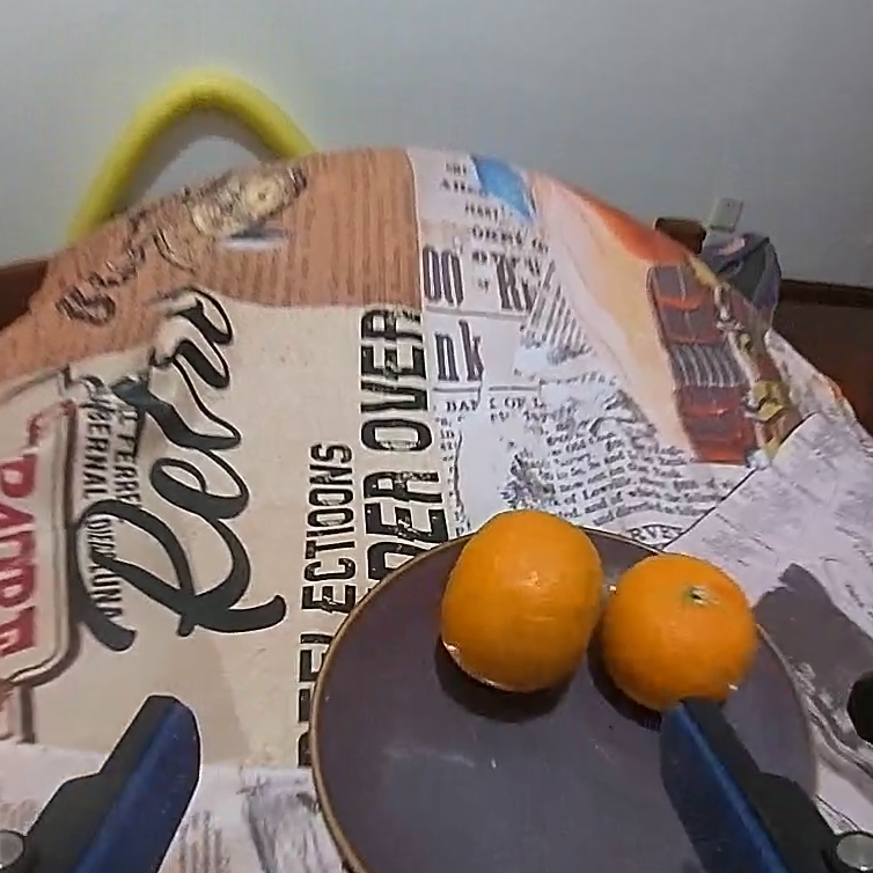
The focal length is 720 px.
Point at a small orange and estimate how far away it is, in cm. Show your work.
Location: (523, 594)
Endpoints: (491, 686), (553, 516)
Size in the image = √((553 − 491)² + (686 − 516)²) = 181 px
Physical size ≈ 6.4 cm
Distance from the camera = focal length × physical size ÷ size in the image = 720 × 6.4 ÷ 181 = 25.5 cm
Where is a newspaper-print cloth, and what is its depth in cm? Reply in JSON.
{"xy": [299, 375], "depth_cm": 43.0}
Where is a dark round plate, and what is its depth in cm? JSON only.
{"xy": [498, 814], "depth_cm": 23.7}
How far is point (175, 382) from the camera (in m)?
0.385
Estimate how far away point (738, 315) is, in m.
0.550
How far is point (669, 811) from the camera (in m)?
0.240
